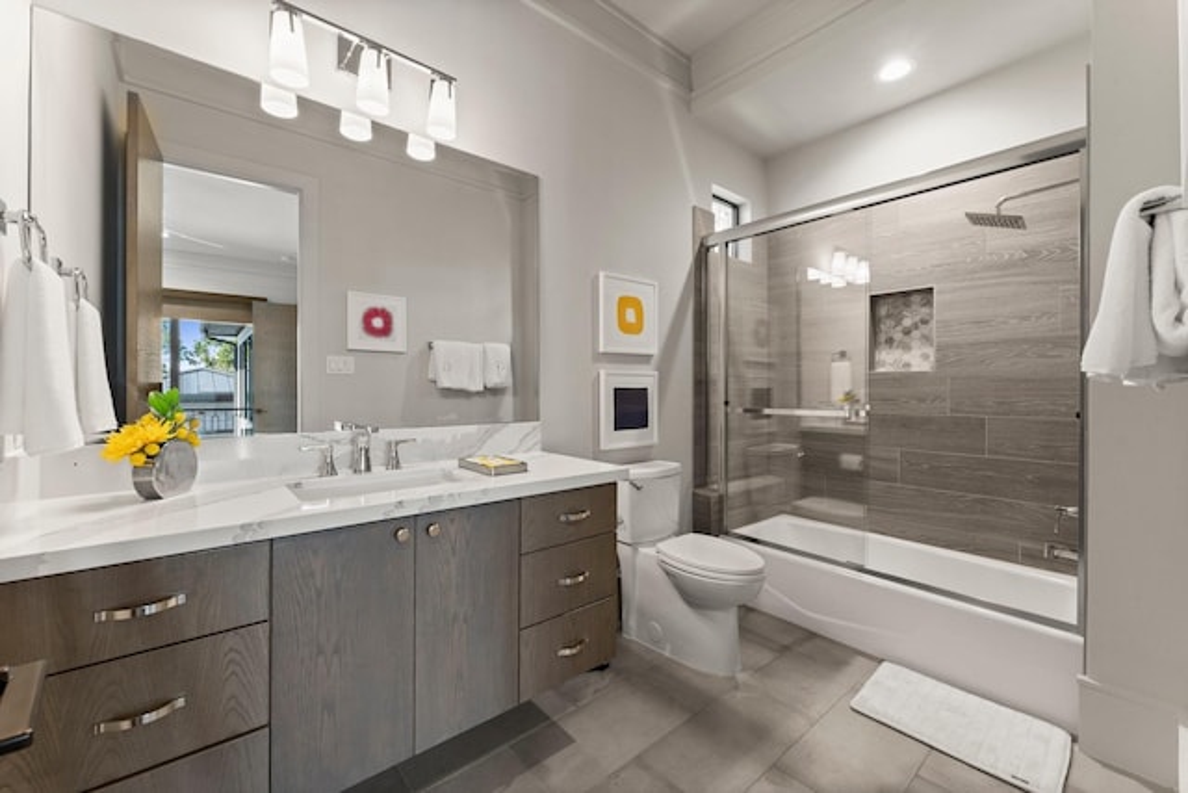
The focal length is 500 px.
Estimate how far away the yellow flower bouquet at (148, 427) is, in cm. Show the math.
Endpoints: (101, 454), (197, 419)
True span ≈ 24.9 cm
Apparent span = sqrt((197 - 101)^2 + (454 - 419)^2) = 102 px
Distance from the camera = focal length * true span / apparent span = 500 * 24.9 / 102 = 122.1 cm
